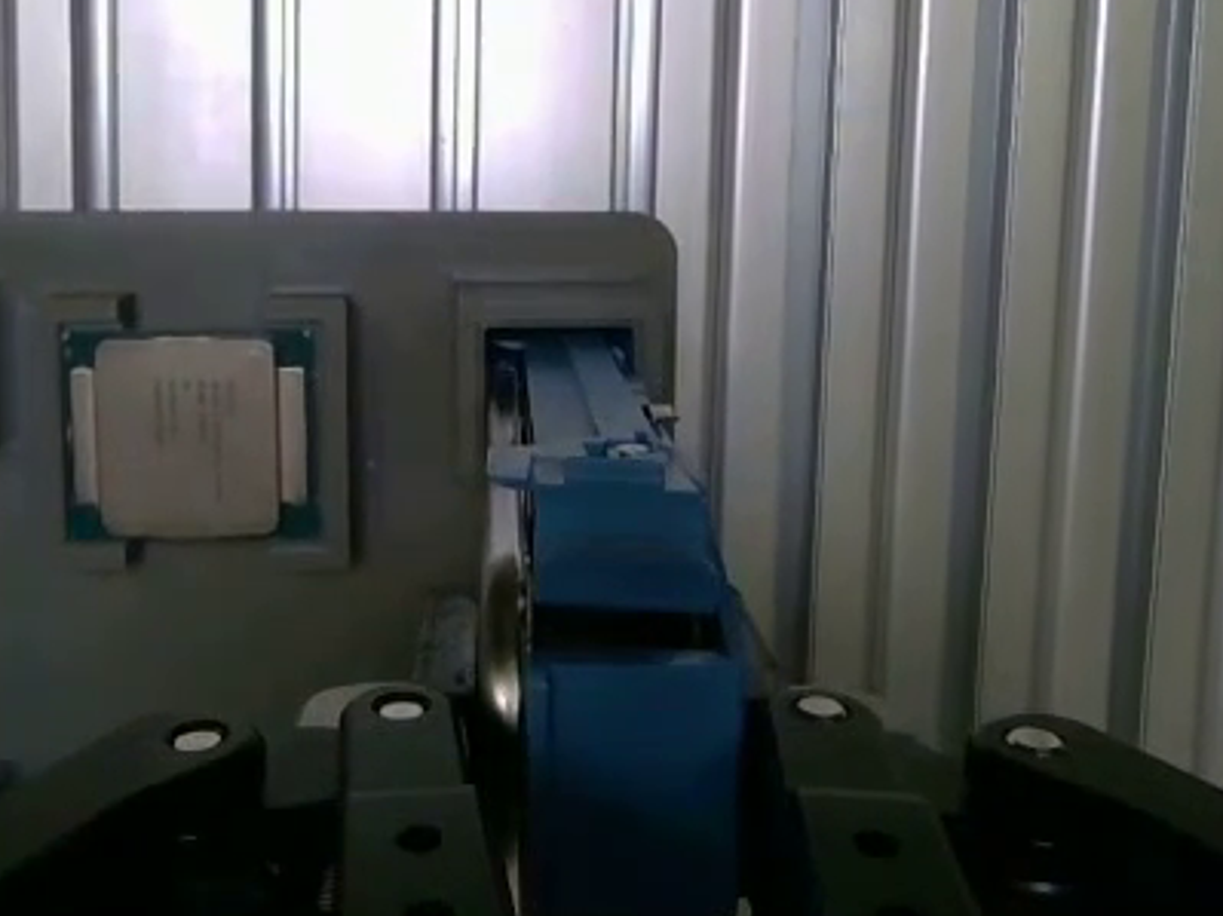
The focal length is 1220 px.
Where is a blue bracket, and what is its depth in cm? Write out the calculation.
Location: (636, 666)
Endpoints: (532, 639), (743, 622)
Span in pixels = √((743 - 532)² + (639 - 622)²) = 212 px
Actual span ≈ 2.2 cm
Distance from the camera = focal length × actual span / span in pixels = 1220 × 2.2 / 212 = 12.7 cm
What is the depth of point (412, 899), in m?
0.082
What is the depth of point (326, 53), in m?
0.262
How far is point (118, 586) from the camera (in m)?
0.264
